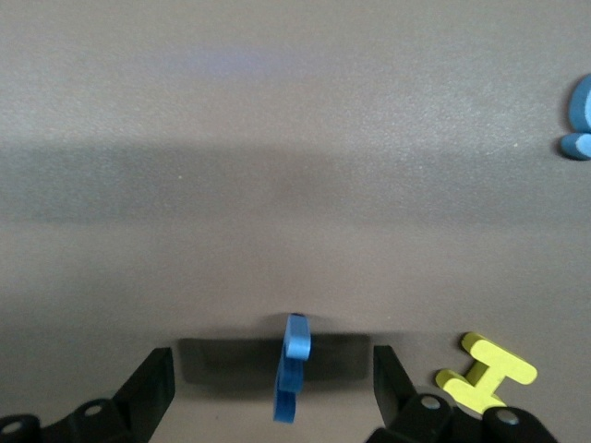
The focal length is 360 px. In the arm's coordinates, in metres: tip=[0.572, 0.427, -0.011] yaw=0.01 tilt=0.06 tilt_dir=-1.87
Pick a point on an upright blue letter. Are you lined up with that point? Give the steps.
Upright blue letter: at (292, 368)
Spot straight below the gripper: (273, 352)
Gap right in the picture ≈ 0.009 m
Gap up in the picture ≈ 0.009 m (as if seen from straight overhead; perspective puts the point's pixel below the landing spot)
Picture right, in the arm's axes = (cos(yaw), sin(yaw)) = (cos(0.01), sin(0.01)) = (1.000, 0.010)
Picture up, in the arm's axes = (-sin(yaw), cos(yaw)) = (-0.010, 1.000)
Move = gap right × picture right + gap up × picture up = 0.009 × (1.000, 0.010) + 0.009 × (-0.010, 1.000) = (0.009, 0.009) m
Target = tip + move = (0.572, 0.427) + (0.009, 0.009) = (0.581, 0.436) m
Length of the move = √(0.009² + 0.009²) = 0.013 m
Lined up (within 0.02 m)? 0.013 < 0.02, so yes
